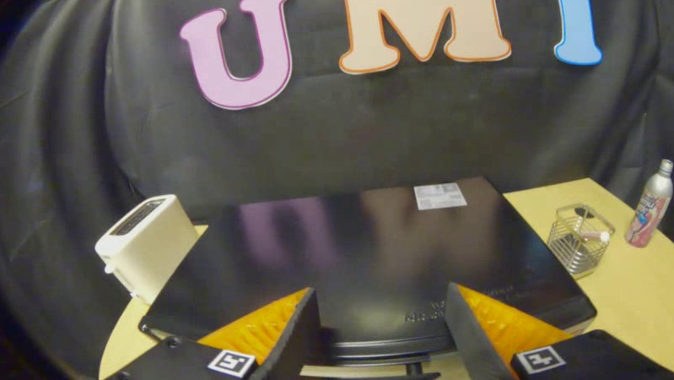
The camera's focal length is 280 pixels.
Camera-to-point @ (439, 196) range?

253 mm.

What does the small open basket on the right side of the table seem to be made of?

It seems to be made of metal wire.

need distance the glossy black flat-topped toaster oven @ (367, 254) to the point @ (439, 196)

105 mm.

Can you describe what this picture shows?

A gripper with orange and black fingers faces a glossy black appliance on a pale yellow table, with a white toaster, a wire basket and a spray can or bottle nearby, and large colourful letters on a dark curtain behind.

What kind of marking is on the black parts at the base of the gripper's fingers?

Black-and-white square markers

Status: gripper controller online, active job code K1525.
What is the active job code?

The active job code is K1525.

